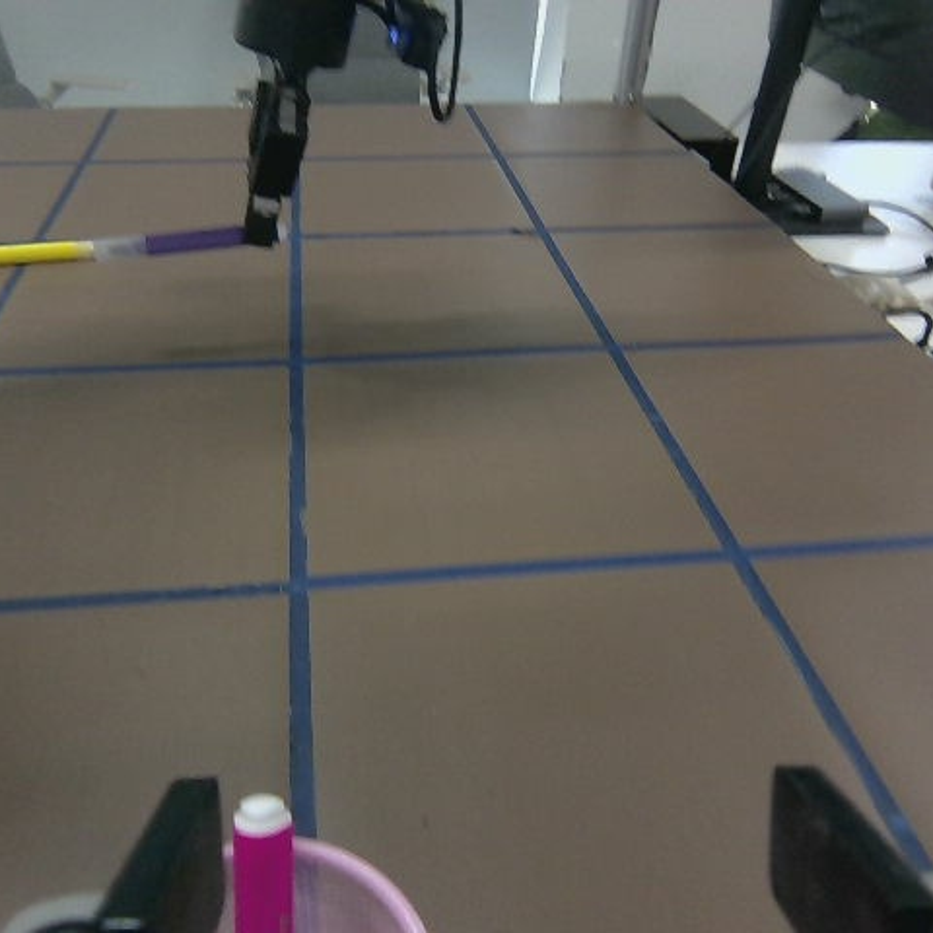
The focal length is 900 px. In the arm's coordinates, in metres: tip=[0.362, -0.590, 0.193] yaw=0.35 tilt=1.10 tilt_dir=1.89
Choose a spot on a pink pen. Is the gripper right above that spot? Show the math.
Pink pen: at (261, 817)
Going straight down, the gripper lands: below the image
Gap right in the image ≈ -0.047 m
Gap up in the image ≈ 0.029 m
Image right, in the arm's axes = (cos(yaw), sin(yaw)) = (cos(0.35), sin(0.35)) = (0.939, 0.343)
Image up, in the arm's axes = (-sin(yaw), cos(yaw)) = (-0.343, 0.939)
Move = gap right × image right + gap up × image up = -0.047 × (0.939, 0.343) + 0.029 × (-0.343, 0.939) = (-0.054, 0.011) m
New position = tip + move = (0.362, -0.590) + (-0.054, 0.011) = (0.308, -0.579) m
Length of the move = √((-0.054)² + 0.011²) = 0.055 m
Lined up (within 0.02 m)? 0.055 ≥ 0.02, so no
